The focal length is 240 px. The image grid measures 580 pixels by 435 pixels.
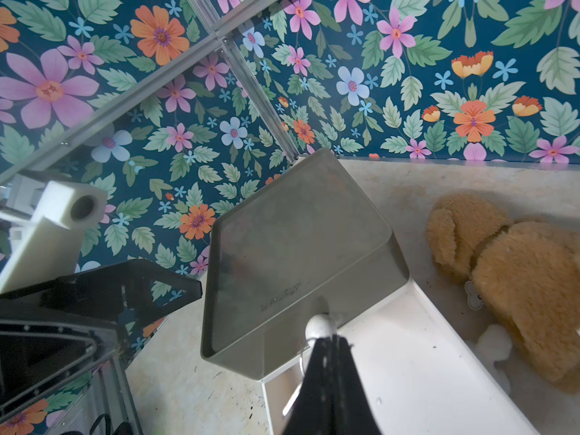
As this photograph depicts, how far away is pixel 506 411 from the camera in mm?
172

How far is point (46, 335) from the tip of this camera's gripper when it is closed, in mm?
162

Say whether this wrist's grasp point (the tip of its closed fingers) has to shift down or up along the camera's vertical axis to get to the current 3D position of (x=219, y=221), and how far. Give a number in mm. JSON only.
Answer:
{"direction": "up", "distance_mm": 44}

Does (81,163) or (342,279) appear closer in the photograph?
(342,279)

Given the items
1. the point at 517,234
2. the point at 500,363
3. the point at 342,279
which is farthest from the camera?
the point at 500,363

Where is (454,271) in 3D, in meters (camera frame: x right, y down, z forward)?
(0.224, 0.069, 0.304)

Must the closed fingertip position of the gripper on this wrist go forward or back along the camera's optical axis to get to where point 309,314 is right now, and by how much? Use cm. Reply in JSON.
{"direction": "forward", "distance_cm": 12.3}

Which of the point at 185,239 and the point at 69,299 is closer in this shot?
the point at 69,299

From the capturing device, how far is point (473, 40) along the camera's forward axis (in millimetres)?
339

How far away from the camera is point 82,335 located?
162 millimetres

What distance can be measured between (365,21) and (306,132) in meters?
0.37

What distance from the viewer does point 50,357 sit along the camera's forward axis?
0.17m

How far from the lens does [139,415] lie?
21.11 inches

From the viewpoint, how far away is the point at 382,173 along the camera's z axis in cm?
57.9

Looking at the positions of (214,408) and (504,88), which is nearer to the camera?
(504,88)

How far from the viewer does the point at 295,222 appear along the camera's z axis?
265 millimetres

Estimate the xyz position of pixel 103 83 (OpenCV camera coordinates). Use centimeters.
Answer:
(-40.4, -27.6, 59.6)

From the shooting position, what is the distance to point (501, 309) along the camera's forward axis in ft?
0.78

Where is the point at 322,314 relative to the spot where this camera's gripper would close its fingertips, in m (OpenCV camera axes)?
(0.017, 0.033, 0.125)

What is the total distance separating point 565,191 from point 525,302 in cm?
27.9

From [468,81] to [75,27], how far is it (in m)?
0.77

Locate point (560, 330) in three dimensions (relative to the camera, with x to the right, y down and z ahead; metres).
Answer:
(0.221, 0.087, 0.171)

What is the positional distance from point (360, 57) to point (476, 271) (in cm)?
43.5

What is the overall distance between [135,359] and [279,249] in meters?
0.60

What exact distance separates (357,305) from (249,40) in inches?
27.01

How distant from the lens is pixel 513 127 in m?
0.38

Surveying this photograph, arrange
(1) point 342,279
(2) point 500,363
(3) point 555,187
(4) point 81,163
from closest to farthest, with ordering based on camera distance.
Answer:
(1) point 342,279 < (2) point 500,363 < (3) point 555,187 < (4) point 81,163
